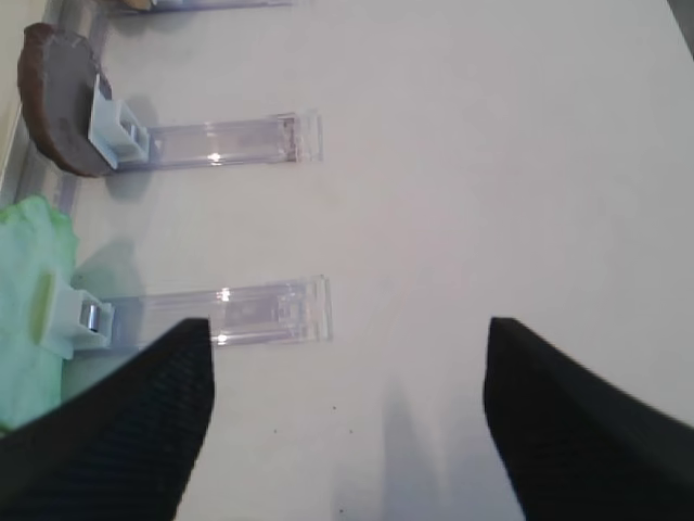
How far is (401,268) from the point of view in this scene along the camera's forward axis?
325 millimetres

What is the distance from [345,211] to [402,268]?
0.178ft

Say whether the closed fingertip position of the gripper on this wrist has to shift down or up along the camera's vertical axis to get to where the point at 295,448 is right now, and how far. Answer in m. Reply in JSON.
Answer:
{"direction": "down", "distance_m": 0.083}

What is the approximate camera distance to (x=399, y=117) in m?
0.373

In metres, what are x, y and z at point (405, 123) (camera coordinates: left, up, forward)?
(-0.038, 0.085, 0.371)

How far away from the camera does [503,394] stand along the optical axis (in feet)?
0.357

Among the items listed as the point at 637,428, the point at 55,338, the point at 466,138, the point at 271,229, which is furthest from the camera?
the point at 466,138

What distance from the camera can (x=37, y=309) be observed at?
0.264 metres

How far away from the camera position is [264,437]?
0.285 m

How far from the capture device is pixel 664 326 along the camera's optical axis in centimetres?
30.4

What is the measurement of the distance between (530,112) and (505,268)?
0.121 metres

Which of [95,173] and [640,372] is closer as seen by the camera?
[640,372]

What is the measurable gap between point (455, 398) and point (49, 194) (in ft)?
0.953

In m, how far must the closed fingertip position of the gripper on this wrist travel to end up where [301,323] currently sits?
0.192

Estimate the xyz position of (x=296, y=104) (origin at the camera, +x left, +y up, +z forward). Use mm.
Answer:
(39, 100, 382)

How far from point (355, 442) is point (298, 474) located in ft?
0.109

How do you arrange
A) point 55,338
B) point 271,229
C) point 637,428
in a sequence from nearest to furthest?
point 637,428 → point 55,338 → point 271,229

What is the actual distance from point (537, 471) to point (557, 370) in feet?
0.062

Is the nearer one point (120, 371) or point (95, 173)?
point (120, 371)

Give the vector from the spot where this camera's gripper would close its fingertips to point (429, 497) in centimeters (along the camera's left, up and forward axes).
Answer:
(-4.1, -10.3, 14.8)

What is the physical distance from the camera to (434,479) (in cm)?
27.4

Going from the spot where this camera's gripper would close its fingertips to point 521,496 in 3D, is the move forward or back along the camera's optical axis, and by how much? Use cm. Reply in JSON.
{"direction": "back", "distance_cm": 1.9}

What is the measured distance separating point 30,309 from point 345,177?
0.195 meters

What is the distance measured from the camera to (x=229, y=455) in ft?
0.925

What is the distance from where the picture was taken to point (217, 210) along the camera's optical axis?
0.347 metres

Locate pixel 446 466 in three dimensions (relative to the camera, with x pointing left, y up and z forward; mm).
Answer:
(-50, -115, 276)
